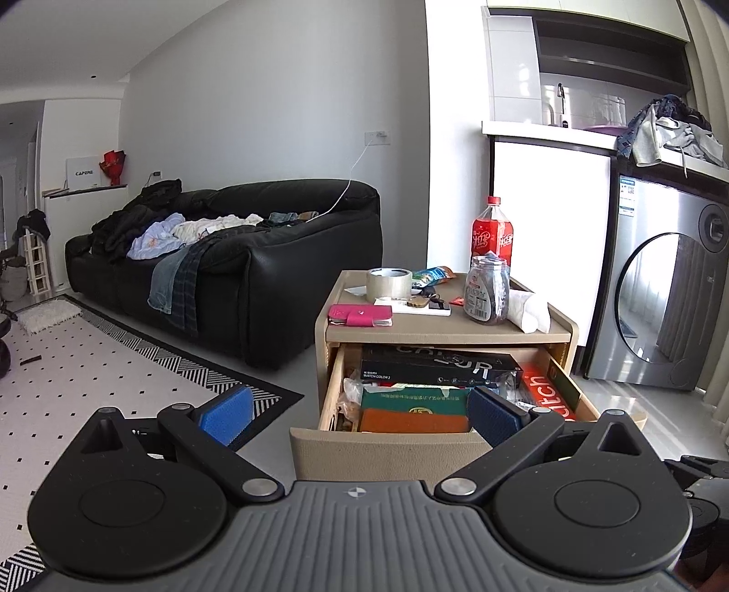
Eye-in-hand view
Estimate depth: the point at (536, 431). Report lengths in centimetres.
8.0 centimetres

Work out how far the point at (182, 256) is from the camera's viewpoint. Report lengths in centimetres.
132.6 centimetres

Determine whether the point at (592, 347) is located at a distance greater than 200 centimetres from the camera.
no

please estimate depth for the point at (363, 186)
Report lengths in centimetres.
180.5 centimetres

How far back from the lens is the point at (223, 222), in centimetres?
184.2 centimetres

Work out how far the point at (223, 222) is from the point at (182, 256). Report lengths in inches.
23.0 inches

